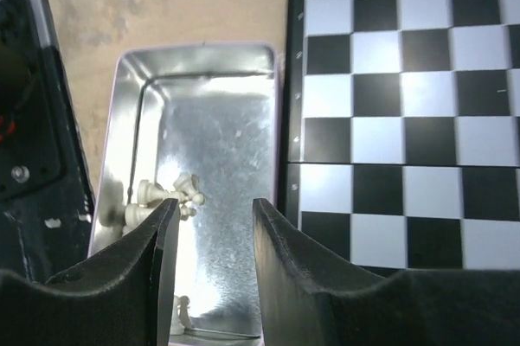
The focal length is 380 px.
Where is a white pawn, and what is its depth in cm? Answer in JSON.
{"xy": [188, 182], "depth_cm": 27.3}
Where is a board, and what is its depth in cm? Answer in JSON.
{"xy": [429, 137], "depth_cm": 23.6}
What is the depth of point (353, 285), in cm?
6.7
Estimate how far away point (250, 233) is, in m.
0.262
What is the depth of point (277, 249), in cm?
9.1
